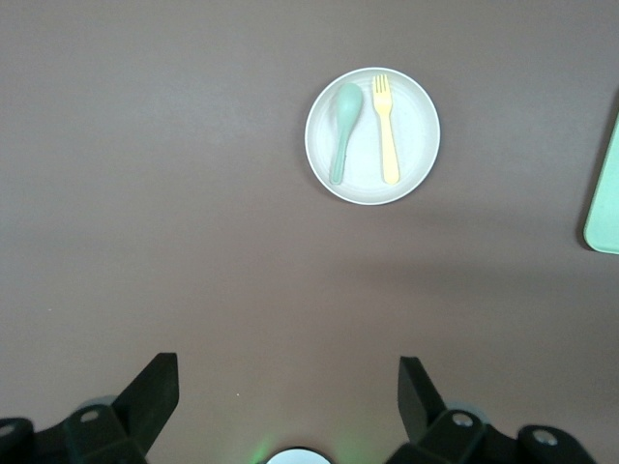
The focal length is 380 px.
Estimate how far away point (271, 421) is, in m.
0.691
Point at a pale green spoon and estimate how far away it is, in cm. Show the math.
Location: (349, 101)
Edge pixels: (342, 177), (351, 83)
Apparent size = √((351 - 342)² + (177 - 83)²) = 94 px
Physical size ≈ 13.8 cm
Depth = focal length × physical size / apparent size = 380 × 13.8 / 94 = 55.8 cm
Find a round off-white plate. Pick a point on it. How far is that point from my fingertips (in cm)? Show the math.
Where the fingertips would meet: at (289, 377), depth ≈ 16.4 cm
Round off-white plate: at (416, 128), depth ≈ 57.1 cm
Ahead = object depth - fingertip depth = 57.1 - 16.4 = 40.7 cm
Right of the fingertips ≈ 16.9 cm
Down from the fingertips ≈ -22.8 cm
Straight-line distance = √(ahead² + right² + down²) = √(40.7² + 16.9² + (-22.8)²) = 49.6 cm
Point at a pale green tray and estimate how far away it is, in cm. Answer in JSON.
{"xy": [603, 221], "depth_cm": 58.2}
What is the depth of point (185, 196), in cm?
61.2
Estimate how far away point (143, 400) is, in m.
0.119
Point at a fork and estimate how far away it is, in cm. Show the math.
Location: (381, 92)
Edge pixels: (380, 74), (390, 184)
Apparent size = √((390 - 380)² + (184 - 74)²) = 110 px
Physical size ≈ 16.3 cm
Depth = focal length × physical size / apparent size = 380 × 16.3 / 110 = 56.3 cm
